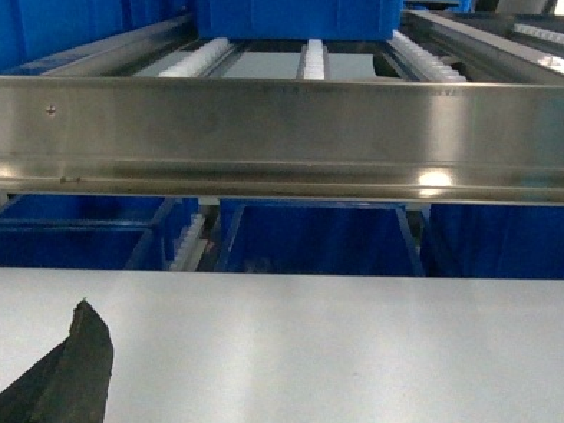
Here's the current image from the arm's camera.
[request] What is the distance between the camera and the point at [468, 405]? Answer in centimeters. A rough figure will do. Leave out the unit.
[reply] 41
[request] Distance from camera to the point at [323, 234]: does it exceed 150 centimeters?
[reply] No.
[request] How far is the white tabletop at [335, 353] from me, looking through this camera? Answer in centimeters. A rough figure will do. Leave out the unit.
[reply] 45
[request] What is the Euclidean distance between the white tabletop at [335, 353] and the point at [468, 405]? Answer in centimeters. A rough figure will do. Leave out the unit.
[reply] 10
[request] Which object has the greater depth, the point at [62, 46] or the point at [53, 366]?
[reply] point at [62, 46]
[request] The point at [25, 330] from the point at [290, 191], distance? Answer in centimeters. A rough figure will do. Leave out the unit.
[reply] 24
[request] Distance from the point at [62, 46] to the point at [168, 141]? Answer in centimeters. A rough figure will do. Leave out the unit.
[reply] 28
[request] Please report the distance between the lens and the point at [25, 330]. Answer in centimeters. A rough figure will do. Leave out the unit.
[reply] 48
